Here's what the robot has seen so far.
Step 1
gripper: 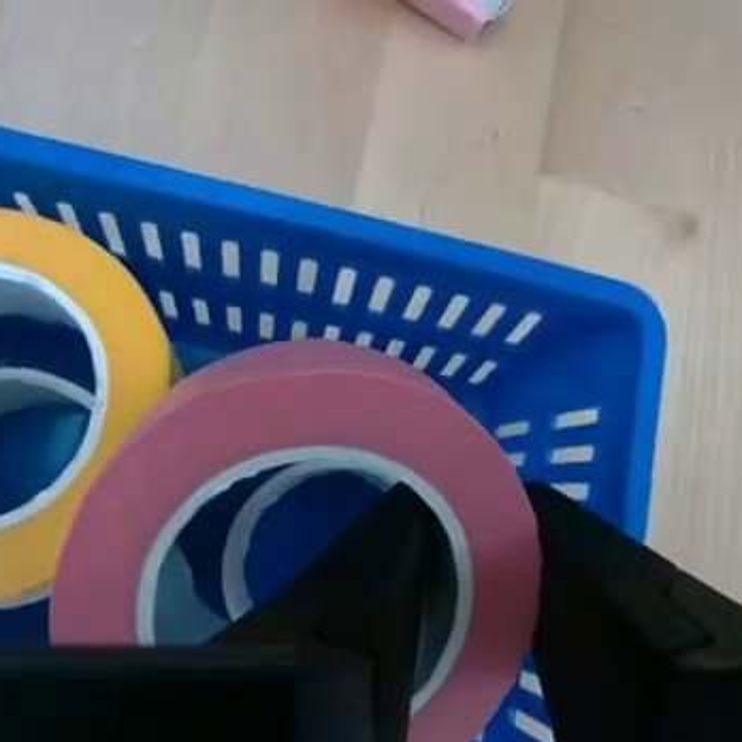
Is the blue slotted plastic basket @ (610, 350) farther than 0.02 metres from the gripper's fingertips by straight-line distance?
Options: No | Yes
Yes
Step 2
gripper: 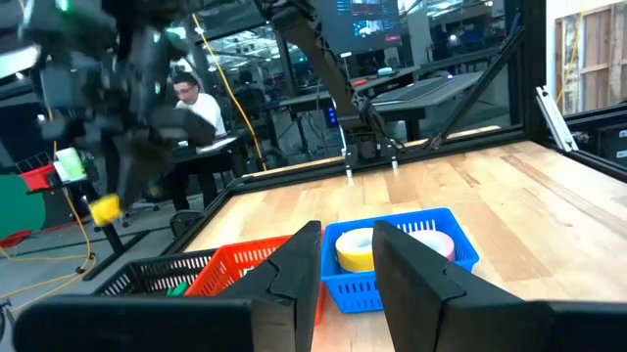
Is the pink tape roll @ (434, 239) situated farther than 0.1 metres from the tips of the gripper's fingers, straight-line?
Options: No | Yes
Yes
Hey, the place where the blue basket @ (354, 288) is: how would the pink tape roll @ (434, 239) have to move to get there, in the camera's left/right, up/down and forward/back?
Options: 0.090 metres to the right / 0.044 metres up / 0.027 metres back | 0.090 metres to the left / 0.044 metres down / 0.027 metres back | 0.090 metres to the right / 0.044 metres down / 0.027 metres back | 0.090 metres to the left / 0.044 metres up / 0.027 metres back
0.090 metres to the left / 0.044 metres down / 0.027 metres back
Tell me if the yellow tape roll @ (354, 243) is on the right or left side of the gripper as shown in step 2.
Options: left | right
right
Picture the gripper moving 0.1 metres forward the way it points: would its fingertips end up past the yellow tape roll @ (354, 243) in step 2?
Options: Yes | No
No
